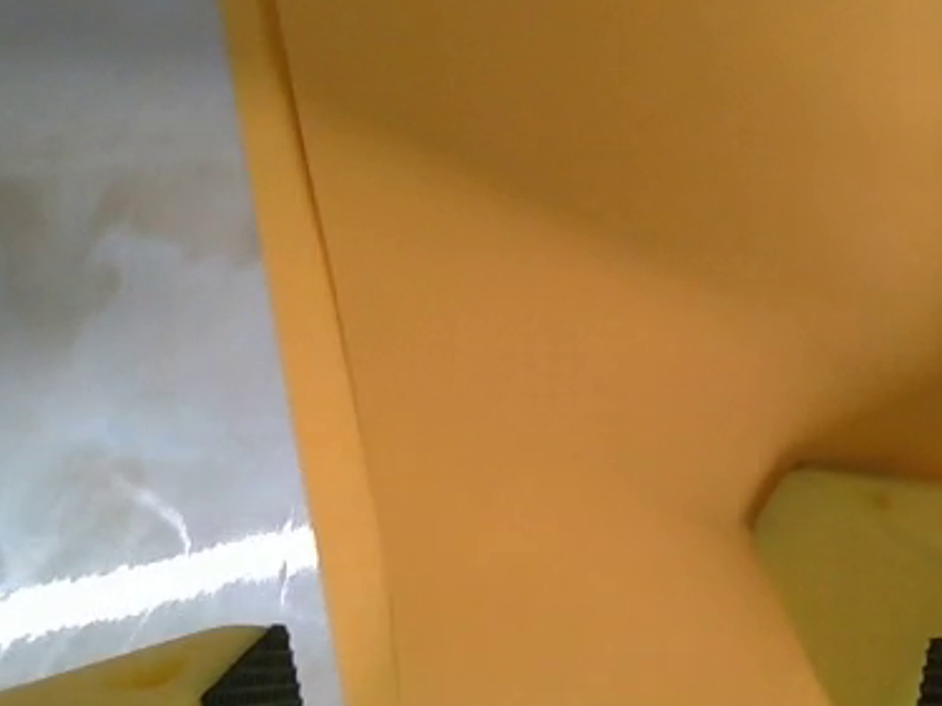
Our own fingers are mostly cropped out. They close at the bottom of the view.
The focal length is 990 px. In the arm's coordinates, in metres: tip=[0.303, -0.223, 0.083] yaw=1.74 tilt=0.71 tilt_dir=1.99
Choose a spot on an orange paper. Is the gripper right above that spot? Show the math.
Orange paper: at (609, 48)
Spot straight below the gripper: (316, 452)
Offset right in the image ≈ 0.032 m
Offset up in the image ≈ 0.056 m
Image right, in the arm's axes = (cos(yaw), sin(yaw)) = (cos(1.74), sin(1.74)) = (-0.168, 0.986)
Image up, in the arm's axes = (-sin(yaw), cos(yaw)) = (-0.986, -0.168)
Move = offset right × image right + offset up × image up = 0.032 × (-0.168, 0.986) + 0.056 × (-0.986, -0.168) = (-0.061, 0.022) m
Target = tip + move = (0.303, -0.223) + (-0.061, 0.022) = (0.242, -0.201) m
Distance to move = √((-0.061)² + 0.022²) = 0.065 m
Lined up (within 0.02 m)? 0.065 ≥ 0.02, so no
